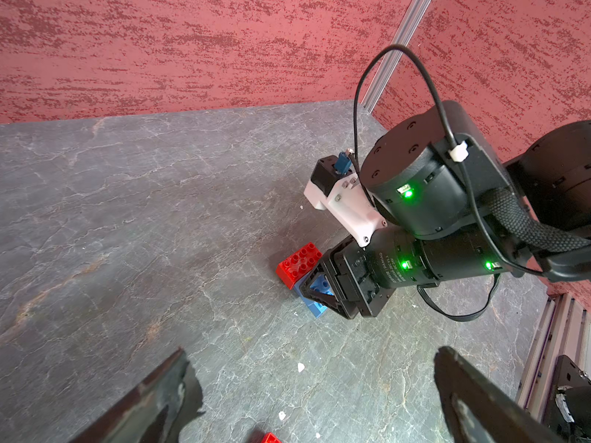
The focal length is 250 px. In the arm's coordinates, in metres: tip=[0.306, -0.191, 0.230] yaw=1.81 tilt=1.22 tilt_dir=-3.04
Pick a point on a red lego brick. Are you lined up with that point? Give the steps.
Red lego brick: at (299, 263)
Spot straight below the gripper: (238, 419)
Gap right in the image ≈ 0.046 m
Gap up in the image ≈ 0.156 m
Image right, in the arm's axes = (cos(yaw), sin(yaw)) = (cos(1.81), sin(1.81)) = (-0.237, 0.972)
Image up, in the arm's axes = (-sin(yaw), cos(yaw)) = (-0.972, -0.237)
Move = gap right × image right + gap up × image up = 0.046 × (-0.237, 0.972) + 0.156 × (-0.972, -0.237) = (-0.163, 0.008) m
Goal = tip + move = (0.306, -0.191) + (-0.163, 0.008) = (0.143, -0.183) m
Distance to move = √((-0.163)² + 0.008²) = 0.163 m
Lined up (within 0.02 m)? 0.163 ≥ 0.02, so no
